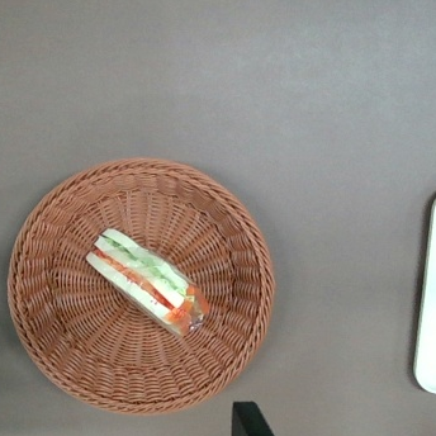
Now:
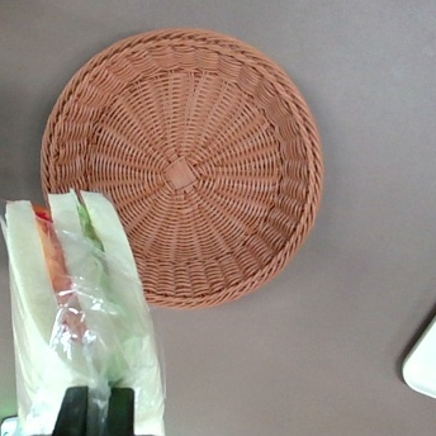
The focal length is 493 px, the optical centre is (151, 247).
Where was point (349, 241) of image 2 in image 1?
[313, 283]
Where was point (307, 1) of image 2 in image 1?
[188, 106]
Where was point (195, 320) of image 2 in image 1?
[210, 410]
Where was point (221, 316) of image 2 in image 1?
[232, 397]
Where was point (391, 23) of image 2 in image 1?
[262, 97]
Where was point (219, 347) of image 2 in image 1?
hidden
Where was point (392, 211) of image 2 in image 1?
[337, 243]
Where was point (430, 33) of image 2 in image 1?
[297, 93]
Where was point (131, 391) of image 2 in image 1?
moved
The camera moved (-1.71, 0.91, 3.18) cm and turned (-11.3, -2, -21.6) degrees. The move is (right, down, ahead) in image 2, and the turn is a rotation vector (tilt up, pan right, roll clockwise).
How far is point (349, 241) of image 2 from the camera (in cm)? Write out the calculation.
Same point in image 1: (313, 283)
Lens distortion: small
Corrected for the turn = (313, 283) rotated by (11.3, 2, 21.6) degrees = (324, 248)
Disparity in x = 324 - 349 = -25 px
Pixels from centre = 324 - 151 = 173 px
Depth = (focal length · move right - pixels from centre · move ahead) / disparity = (493 · (-1.71) - 173 · 3.18) / (-25) = (-843.03 - 550.14) / (-25) = -1393.17 / (-25) = 55.7 cm
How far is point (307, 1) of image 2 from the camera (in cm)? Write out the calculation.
Same point in image 1: (188, 106)
Lens distortion: small
Corrected for the turn = (188, 106) rotated by (11.3, 2, 21.6) degrees = (281, 24)
Disparity in x = 281 - 307 = -26 px
Pixels from centre = 281 - 151 = 130 px
Depth = (focal length · move right - pixels from centre · move ahead) / disparity = (493 · (-1.71) - 130 · 3.18) / (-26) = (-843.03 - 413.4) / (-26) = -1256.43 / (-26) = 48.3 cm
